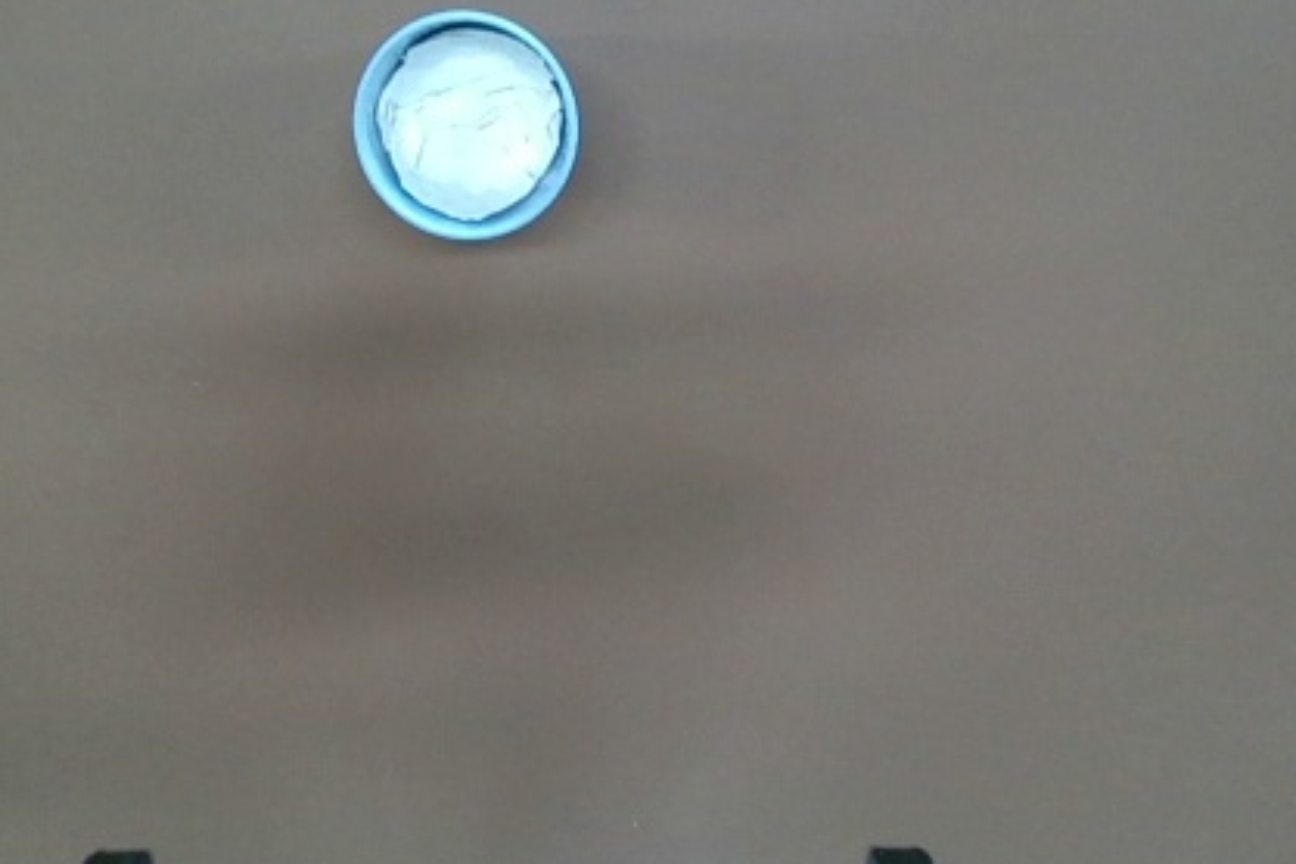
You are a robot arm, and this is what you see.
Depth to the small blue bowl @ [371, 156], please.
43.3 centimeters
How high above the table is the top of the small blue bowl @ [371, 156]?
9.5 centimeters
